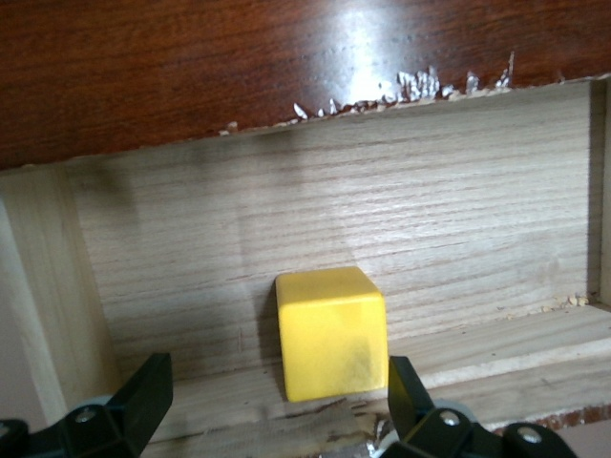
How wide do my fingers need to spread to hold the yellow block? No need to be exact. About 5 cm.
